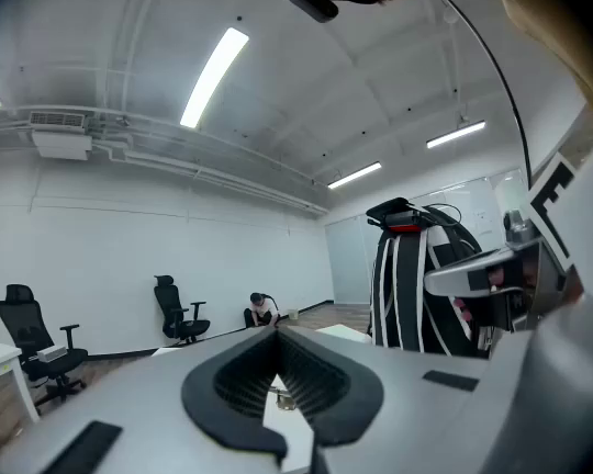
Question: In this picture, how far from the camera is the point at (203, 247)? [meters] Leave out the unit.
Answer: 2.44

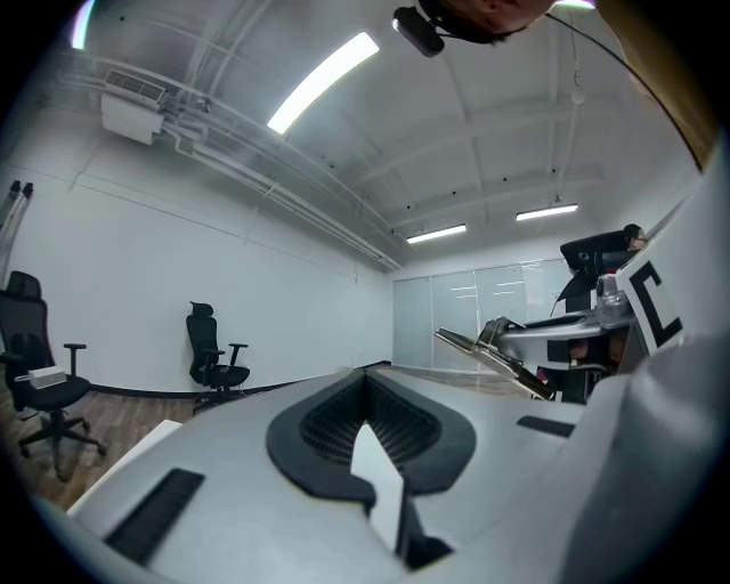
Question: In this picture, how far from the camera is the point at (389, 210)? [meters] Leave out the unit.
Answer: 3.72

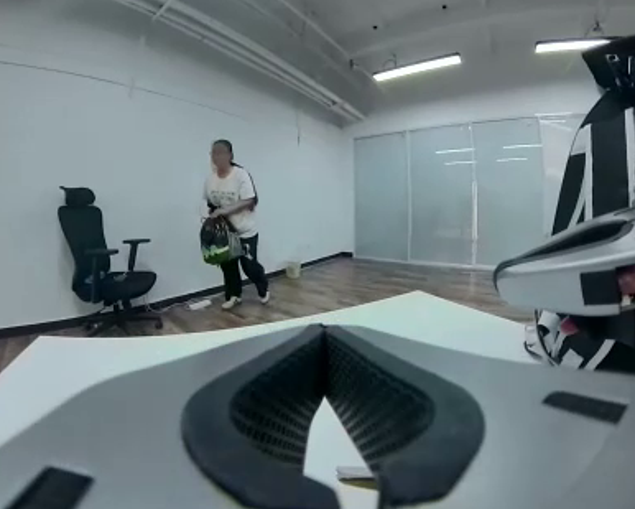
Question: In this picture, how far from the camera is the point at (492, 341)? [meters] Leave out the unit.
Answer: 0.41

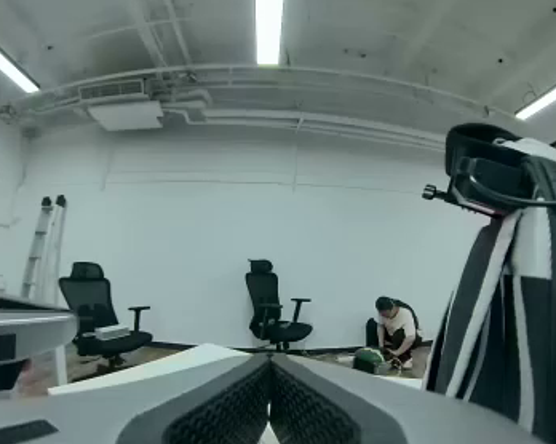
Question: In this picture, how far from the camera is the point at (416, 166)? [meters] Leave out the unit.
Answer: 3.11

